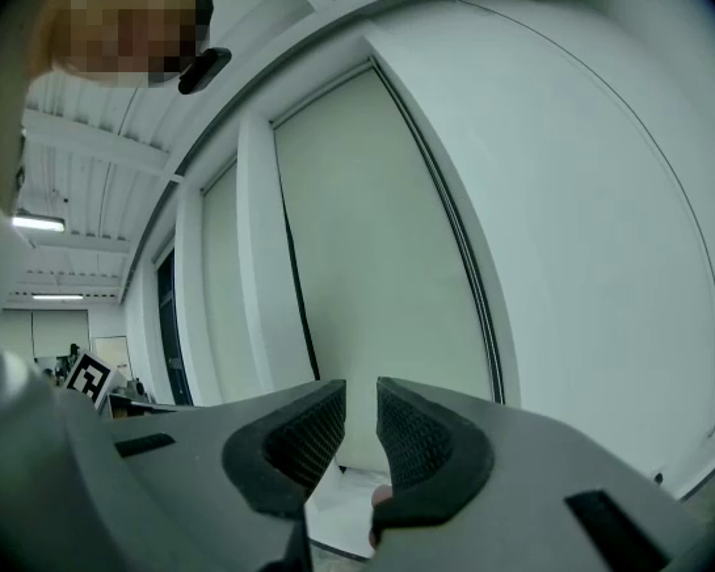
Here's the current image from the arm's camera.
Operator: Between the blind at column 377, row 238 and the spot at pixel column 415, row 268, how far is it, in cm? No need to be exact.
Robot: My estimate is 20 centimetres.
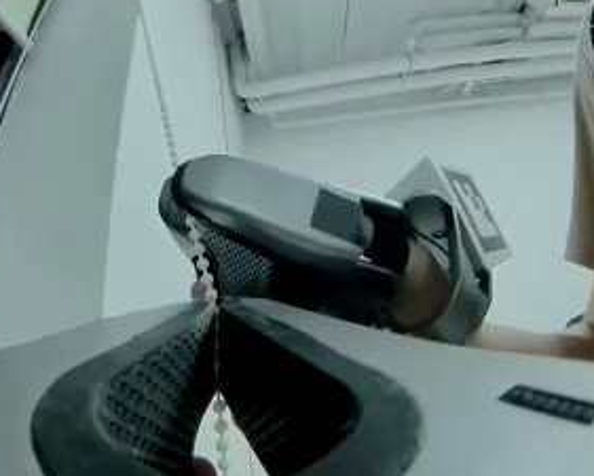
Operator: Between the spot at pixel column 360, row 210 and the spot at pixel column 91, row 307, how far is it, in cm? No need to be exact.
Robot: My estimate is 28 centimetres.
